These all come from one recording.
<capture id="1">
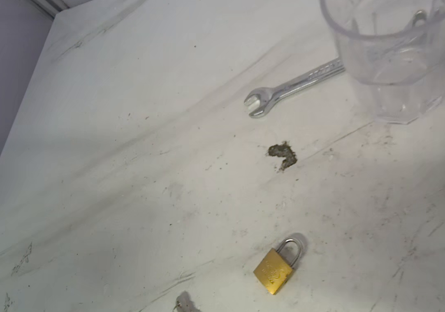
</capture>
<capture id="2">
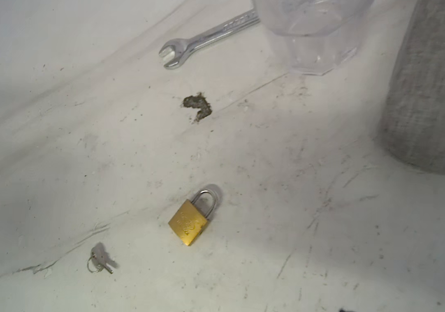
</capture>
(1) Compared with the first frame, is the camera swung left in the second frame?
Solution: no
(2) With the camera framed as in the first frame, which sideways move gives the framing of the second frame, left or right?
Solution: right
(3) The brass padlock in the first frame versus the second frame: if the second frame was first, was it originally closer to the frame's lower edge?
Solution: no
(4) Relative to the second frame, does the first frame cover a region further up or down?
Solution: up
